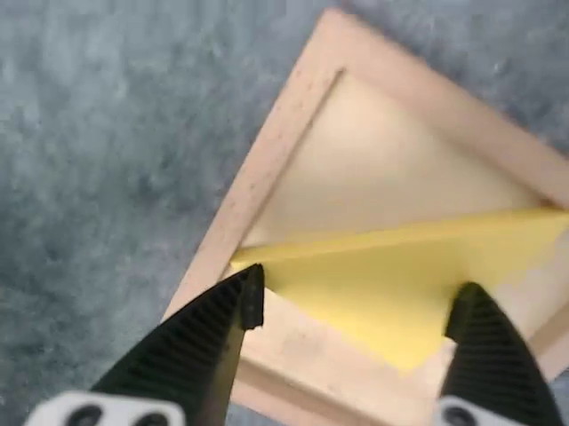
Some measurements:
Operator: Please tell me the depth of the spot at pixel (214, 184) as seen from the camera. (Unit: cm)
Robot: 12.2
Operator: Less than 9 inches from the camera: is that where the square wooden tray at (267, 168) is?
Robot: Yes
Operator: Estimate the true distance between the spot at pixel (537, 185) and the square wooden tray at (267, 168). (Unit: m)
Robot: 0.071
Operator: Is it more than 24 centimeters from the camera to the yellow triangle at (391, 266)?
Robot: No
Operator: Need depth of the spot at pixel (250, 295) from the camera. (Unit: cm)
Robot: 11.0
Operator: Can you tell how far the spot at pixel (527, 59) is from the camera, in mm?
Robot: 101
